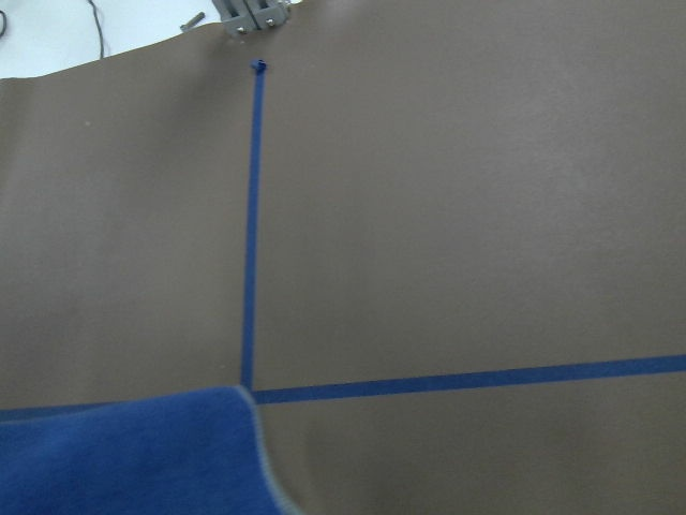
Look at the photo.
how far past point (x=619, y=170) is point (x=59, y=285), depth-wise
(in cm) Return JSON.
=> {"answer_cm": 11}
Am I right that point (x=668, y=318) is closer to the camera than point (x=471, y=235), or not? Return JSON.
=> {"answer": true}
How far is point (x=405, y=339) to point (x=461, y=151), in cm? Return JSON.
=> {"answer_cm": 16}
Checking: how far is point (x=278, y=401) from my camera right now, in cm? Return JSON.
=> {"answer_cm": 37}
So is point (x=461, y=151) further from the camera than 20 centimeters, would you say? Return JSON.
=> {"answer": true}
